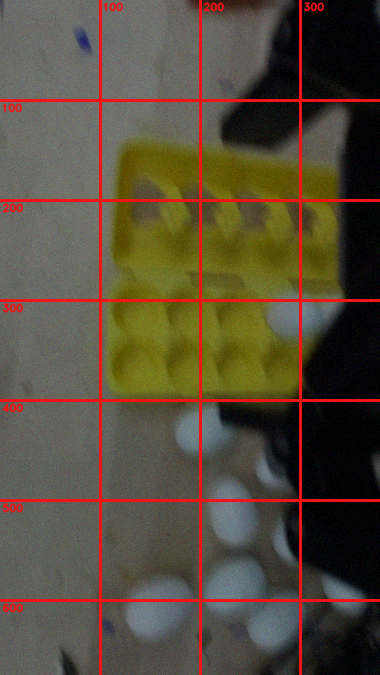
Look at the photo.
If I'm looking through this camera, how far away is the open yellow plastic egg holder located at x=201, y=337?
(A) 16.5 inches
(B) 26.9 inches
(A)
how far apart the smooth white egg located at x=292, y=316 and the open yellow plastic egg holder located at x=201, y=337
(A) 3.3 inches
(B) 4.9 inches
(A)
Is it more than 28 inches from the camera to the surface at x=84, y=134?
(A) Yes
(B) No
(B)
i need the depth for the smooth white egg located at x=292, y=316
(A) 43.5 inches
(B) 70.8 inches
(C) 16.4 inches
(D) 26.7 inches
(C)
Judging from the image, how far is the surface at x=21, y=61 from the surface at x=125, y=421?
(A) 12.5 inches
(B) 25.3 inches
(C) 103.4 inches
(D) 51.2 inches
(A)
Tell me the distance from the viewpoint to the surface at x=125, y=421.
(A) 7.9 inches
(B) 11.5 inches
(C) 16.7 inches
(C)
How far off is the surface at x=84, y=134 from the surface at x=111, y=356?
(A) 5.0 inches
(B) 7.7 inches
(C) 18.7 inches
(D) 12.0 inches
(B)
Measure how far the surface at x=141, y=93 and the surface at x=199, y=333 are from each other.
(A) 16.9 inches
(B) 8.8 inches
(B)
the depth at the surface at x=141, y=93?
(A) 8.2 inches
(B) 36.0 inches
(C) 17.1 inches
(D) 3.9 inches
(C)
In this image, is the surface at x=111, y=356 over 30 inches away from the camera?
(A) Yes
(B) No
(B)
